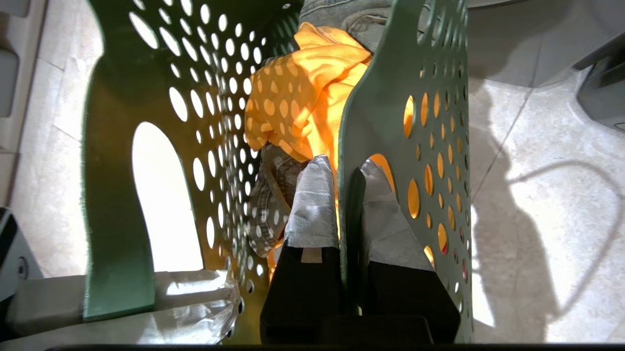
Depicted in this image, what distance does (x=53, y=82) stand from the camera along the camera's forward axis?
3.964ft

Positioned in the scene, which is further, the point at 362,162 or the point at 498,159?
the point at 498,159

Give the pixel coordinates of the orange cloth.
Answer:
[302, 97]

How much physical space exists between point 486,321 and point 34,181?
162.0 centimetres

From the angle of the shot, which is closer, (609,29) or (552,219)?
(609,29)

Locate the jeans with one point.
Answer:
(342, 15)

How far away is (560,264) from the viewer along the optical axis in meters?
0.648

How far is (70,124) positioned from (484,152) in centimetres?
142.7

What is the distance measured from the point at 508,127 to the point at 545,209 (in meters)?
0.191

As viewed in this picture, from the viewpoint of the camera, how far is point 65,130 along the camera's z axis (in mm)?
1220

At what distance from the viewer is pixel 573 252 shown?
64.0cm

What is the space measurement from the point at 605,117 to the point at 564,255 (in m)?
0.282

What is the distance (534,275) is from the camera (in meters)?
0.666

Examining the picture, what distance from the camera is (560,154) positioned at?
654mm

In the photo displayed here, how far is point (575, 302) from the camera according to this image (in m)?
0.639

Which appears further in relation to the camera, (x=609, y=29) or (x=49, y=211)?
(x=49, y=211)

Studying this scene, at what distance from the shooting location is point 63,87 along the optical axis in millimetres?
1200

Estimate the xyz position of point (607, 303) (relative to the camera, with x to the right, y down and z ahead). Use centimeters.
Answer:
(58.3, 26.6, 62.1)

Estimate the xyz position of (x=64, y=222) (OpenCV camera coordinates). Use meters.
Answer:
(-0.959, 0.197, 1.201)
